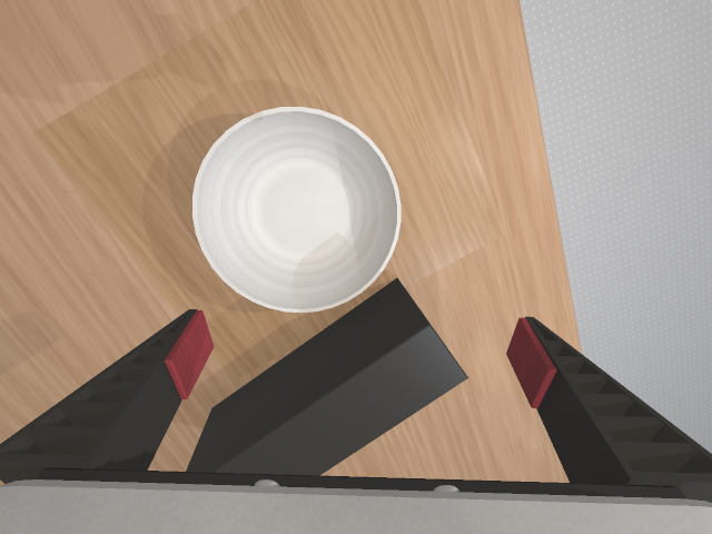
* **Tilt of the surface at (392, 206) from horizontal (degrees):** 59
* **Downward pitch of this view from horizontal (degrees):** 71
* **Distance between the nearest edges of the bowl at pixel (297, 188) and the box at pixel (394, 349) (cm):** 2.4
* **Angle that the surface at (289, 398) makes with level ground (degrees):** 90
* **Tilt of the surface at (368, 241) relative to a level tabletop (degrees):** 45
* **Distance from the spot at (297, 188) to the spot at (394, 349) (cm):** 15.2
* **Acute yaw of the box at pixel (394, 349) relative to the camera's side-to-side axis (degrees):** 35
